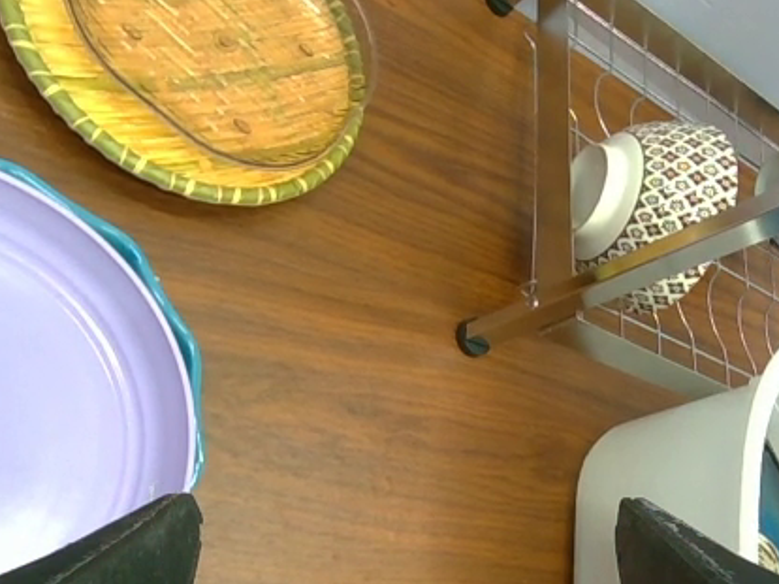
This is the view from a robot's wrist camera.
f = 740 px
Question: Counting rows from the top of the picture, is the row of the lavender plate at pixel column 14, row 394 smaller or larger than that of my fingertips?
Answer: smaller

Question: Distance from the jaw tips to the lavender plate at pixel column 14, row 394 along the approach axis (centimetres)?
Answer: 10.3

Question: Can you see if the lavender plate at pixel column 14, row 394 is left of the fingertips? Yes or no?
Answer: yes

